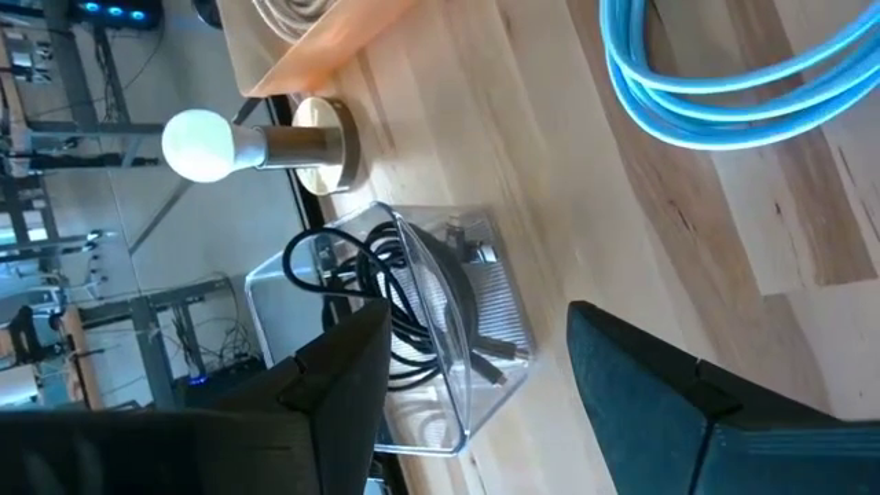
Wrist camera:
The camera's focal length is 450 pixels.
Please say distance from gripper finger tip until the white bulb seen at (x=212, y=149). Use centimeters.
33.2 cm
